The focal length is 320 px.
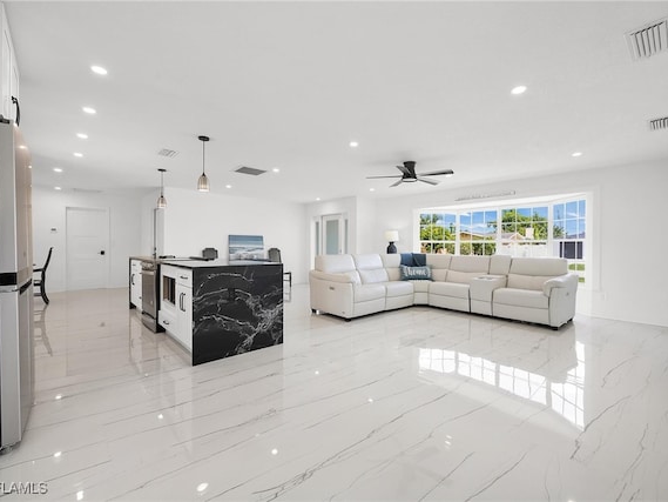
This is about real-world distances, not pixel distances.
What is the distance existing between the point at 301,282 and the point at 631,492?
8864 millimetres

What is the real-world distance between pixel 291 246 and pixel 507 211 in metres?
5.87

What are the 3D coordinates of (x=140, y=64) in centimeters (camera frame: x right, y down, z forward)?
(-139, -135, 238)

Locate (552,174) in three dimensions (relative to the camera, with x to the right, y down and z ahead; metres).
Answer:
(3.83, -1.34, 5.60)

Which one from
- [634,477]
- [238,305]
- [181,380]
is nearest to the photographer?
[634,477]

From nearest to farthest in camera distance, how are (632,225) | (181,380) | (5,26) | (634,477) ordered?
(634,477)
(5,26)
(181,380)
(632,225)

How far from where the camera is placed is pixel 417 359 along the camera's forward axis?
10.4ft

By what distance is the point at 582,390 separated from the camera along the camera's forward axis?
2.45 m

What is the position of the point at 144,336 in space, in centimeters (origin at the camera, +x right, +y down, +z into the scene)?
(-228, 104, 399)

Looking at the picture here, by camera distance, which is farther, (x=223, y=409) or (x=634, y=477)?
(x=223, y=409)

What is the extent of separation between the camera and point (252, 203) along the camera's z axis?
29.3 feet

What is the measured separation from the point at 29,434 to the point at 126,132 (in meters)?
3.17

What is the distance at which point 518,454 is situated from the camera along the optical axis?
171 centimetres

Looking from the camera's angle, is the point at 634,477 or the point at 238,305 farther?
the point at 238,305

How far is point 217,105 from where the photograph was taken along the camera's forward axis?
10.00ft

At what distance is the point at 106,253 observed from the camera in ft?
27.9

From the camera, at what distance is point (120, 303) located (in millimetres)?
6210

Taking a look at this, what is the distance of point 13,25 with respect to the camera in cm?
198

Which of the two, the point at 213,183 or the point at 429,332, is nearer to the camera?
the point at 429,332

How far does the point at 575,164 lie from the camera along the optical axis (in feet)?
16.1

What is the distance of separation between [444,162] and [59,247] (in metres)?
8.83

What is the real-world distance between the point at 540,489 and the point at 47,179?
894cm

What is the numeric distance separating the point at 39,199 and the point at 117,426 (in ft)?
26.8
